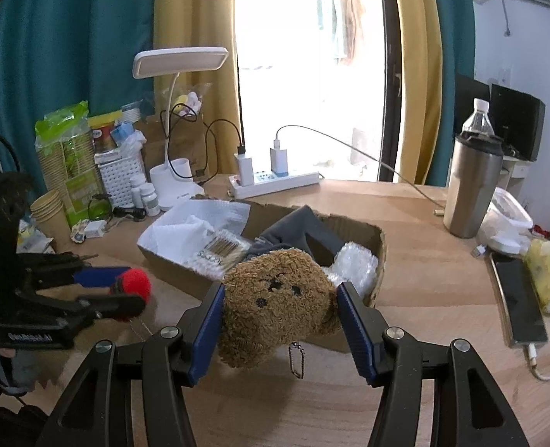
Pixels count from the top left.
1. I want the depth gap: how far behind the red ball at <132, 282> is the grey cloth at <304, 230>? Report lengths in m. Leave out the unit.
0.103
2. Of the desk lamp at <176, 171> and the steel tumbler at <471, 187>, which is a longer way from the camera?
desk lamp
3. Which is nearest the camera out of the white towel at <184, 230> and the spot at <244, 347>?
spot at <244, 347>
